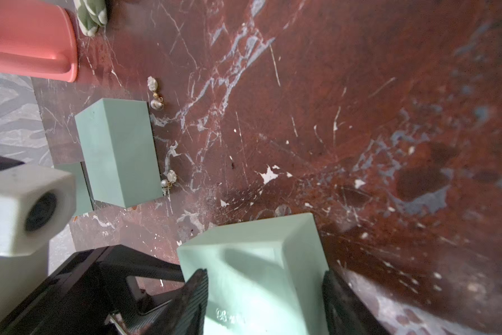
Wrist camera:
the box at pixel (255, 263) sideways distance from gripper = 0.4cm to the left
